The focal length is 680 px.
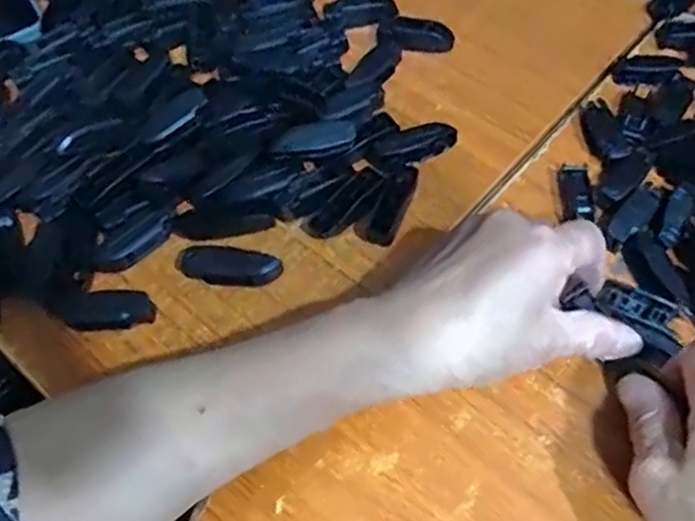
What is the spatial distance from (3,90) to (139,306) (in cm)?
20.9

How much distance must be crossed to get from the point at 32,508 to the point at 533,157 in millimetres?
337

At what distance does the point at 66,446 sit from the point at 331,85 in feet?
0.933

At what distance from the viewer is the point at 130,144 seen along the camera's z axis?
0.434 meters

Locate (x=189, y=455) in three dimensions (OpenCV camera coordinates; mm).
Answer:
(-69, 85, 303)

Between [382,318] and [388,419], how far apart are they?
0.227 ft

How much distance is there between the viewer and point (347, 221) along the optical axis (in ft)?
1.354

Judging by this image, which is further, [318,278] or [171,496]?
[318,278]

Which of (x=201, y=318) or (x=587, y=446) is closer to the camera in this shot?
(x=587, y=446)

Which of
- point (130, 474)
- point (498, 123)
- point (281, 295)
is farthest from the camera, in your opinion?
point (498, 123)

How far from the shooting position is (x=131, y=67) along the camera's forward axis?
0.491 metres

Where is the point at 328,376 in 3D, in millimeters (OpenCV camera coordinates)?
(-8, 52, 306)

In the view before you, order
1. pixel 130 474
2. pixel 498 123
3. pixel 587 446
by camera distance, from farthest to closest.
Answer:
1. pixel 498 123
2. pixel 587 446
3. pixel 130 474

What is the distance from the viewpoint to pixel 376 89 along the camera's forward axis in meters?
0.476

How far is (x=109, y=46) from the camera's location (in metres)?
0.500

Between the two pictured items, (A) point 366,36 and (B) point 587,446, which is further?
(A) point 366,36

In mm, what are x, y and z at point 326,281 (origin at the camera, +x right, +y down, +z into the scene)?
(-12, 12, 397)

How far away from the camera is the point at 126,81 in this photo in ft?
1.579

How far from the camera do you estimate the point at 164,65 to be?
49.2cm

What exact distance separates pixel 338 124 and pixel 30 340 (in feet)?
0.733

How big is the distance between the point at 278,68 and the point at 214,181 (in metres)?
0.094

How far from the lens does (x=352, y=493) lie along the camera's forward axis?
333 mm

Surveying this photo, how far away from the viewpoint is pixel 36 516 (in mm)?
292
